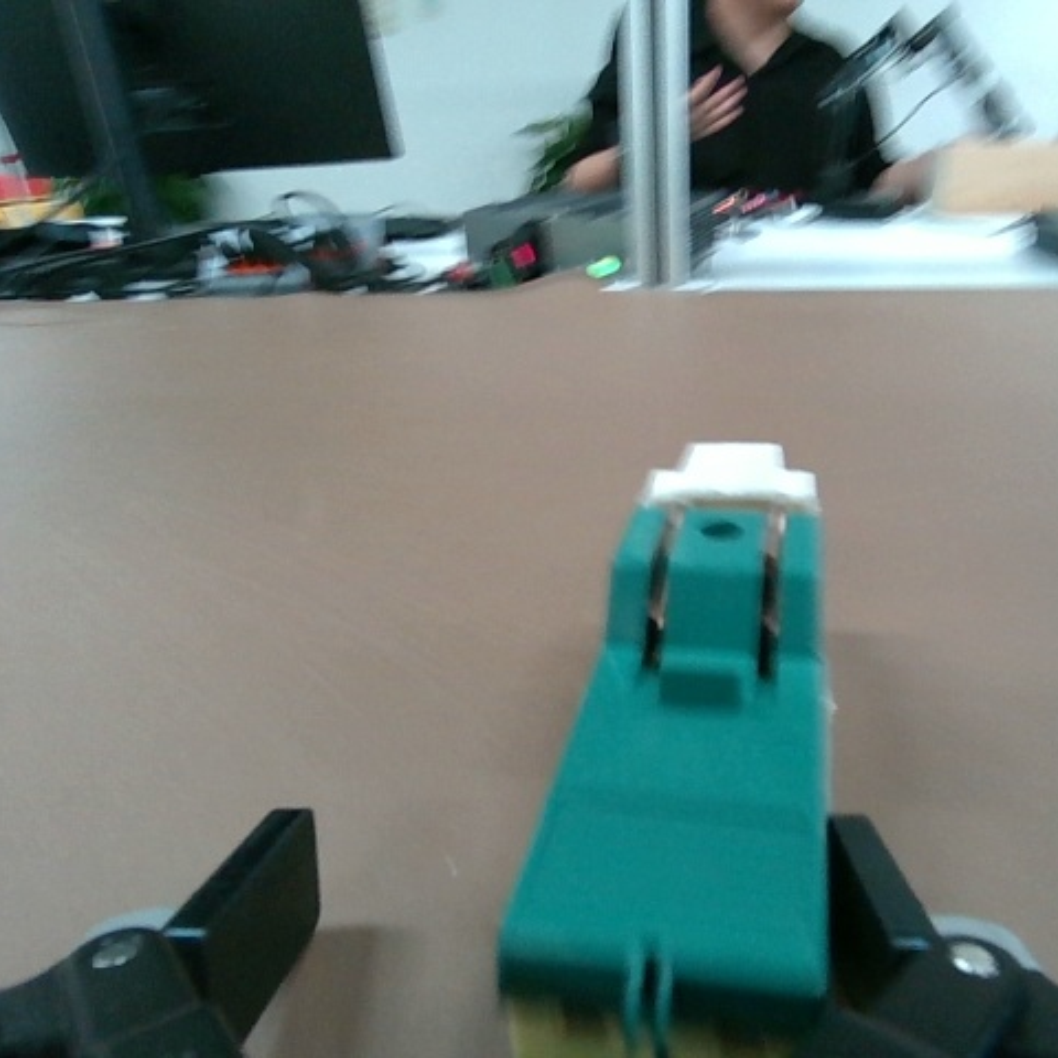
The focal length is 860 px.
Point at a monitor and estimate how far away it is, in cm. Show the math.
Pixel: (133, 89)
Opposite edges: (5, 117), (386, 117)
Span in pixels = 386 - 5 = 381 px
Real span ~ 39.4 cm
Distance from the camera = focal length * real span / span in pixels = 860 * 39.4 / 381 = 88.9 cm
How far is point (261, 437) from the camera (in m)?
0.397
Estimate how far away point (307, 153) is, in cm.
86.1
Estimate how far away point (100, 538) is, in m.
0.302
